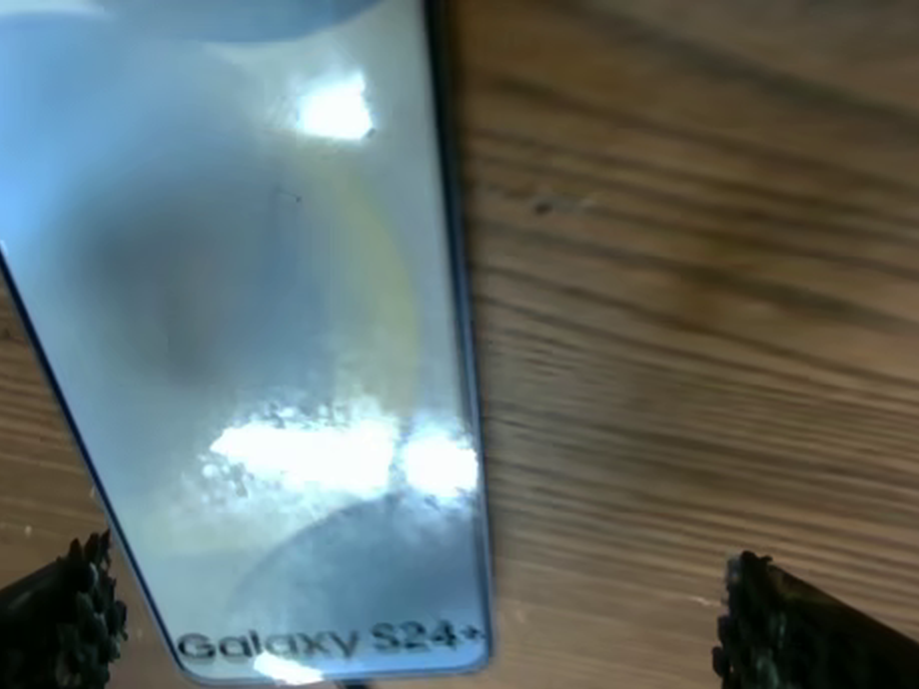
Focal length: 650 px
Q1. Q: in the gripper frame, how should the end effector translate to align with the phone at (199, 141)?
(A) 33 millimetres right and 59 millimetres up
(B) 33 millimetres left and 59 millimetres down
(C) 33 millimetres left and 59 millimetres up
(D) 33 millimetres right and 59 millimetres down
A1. (C)

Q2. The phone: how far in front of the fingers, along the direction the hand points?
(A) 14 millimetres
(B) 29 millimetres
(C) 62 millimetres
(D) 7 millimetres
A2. (B)

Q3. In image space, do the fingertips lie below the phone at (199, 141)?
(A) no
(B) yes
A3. (B)

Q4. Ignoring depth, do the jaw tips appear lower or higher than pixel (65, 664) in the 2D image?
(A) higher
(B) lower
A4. (A)

